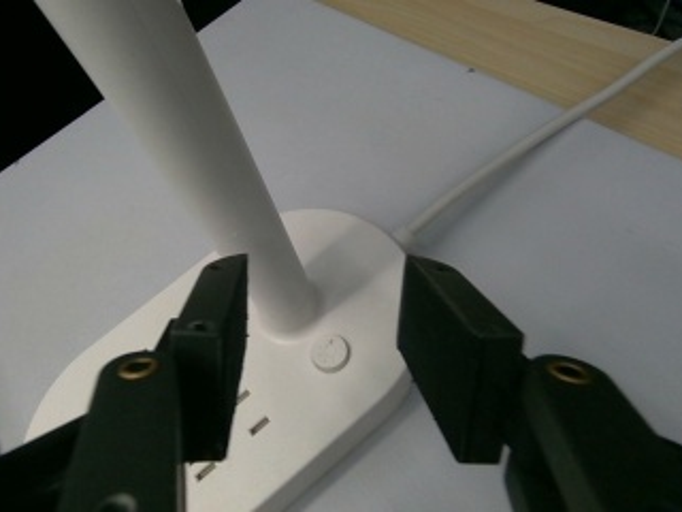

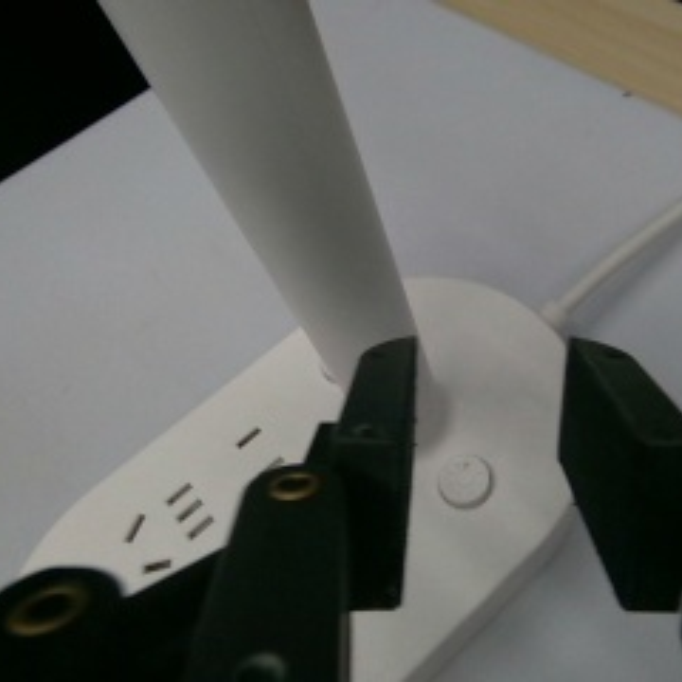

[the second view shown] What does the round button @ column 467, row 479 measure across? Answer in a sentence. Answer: It's about 1.4 cm across.
